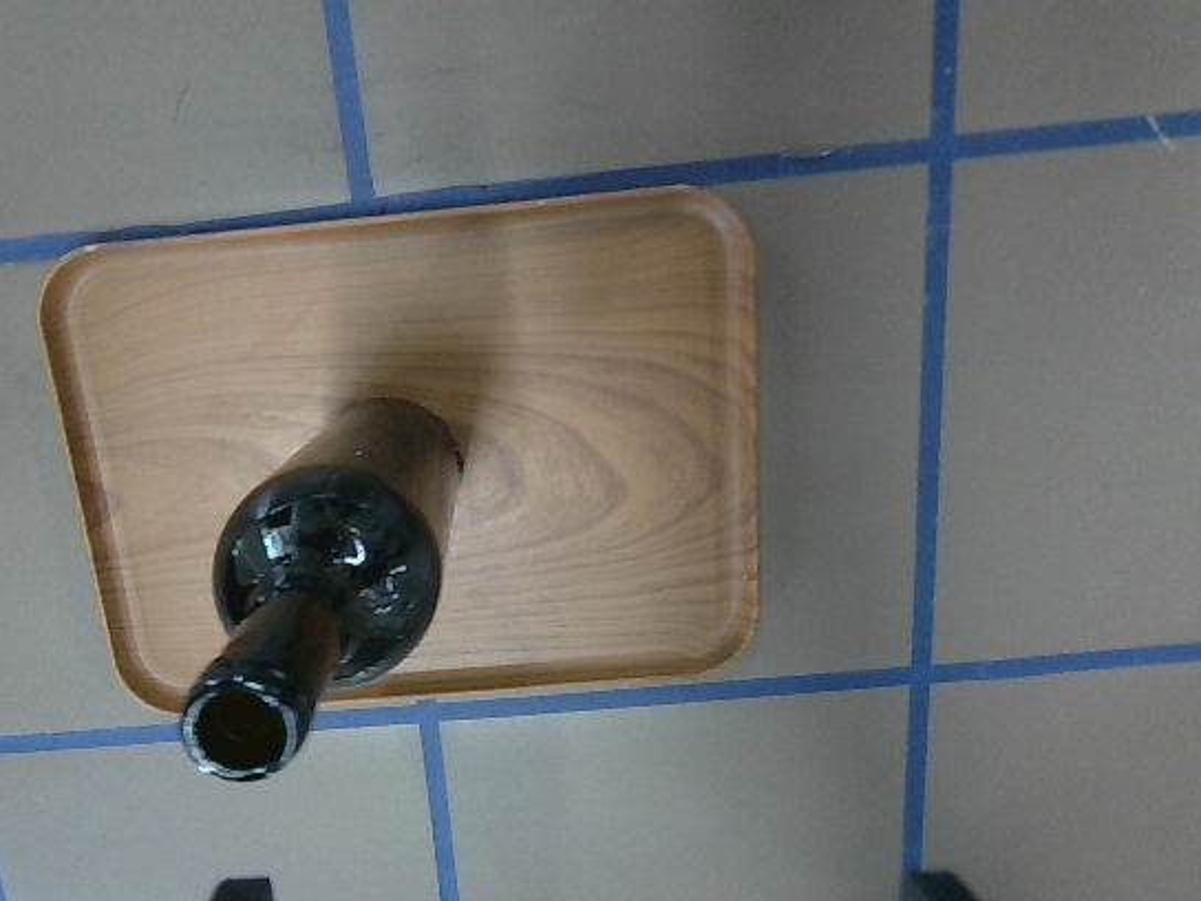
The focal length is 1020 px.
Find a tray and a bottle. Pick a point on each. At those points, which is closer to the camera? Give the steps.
Tray: at (575, 332), depth: about 45.0 cm
Bottle: at (330, 553), depth: about 30.2 cm
Comparison: 30.2 < 45.0
Closer: bottle
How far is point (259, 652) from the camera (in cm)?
23.9
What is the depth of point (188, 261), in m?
0.445
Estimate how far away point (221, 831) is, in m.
0.534
